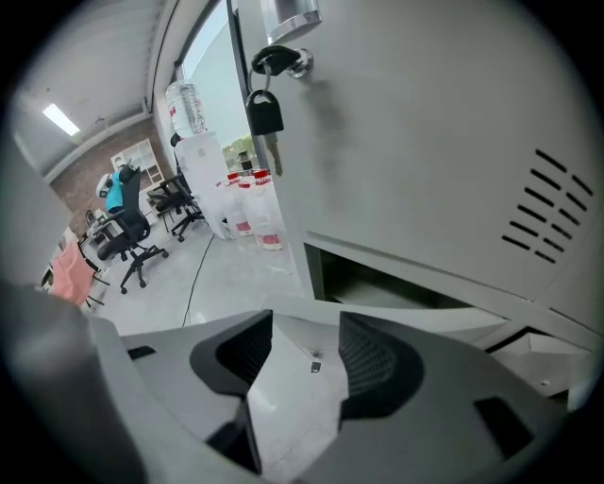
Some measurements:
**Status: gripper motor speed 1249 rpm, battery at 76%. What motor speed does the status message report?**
1249 rpm

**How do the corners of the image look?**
Dark, from the fisheye lens

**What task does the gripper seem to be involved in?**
Opening or locking a metal cabinet

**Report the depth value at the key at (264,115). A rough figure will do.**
approximately 6 cm

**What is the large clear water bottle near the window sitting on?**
A white water dispenser

